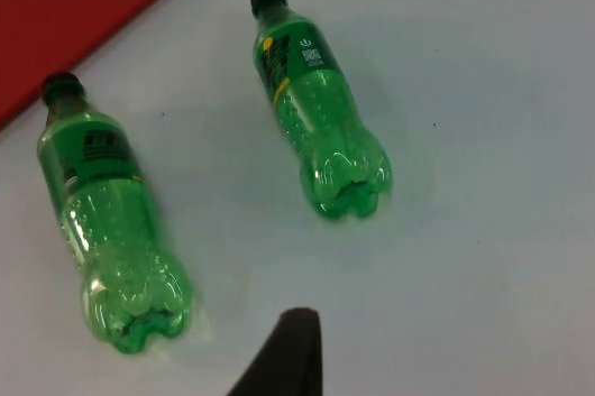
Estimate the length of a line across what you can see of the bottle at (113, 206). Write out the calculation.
Real size: about 5.7 cm
Edges: (61, 226), (149, 193)
Size in the image = sqrt((149 - 61)^2 + (226 - 193)^2) = 94 px
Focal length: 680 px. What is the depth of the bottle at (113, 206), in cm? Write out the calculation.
Distance from the camera = focal length * real size / size in the image = 680 * 5.7 / 94 = 41.2 cm
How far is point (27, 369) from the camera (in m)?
0.42
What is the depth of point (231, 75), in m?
0.58
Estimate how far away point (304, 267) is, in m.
0.45
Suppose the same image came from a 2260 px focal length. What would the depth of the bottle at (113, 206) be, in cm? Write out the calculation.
Distance from the camera = focal length * real size / size in the image = 2260 * 5.7 / 94 = 137.0 cm
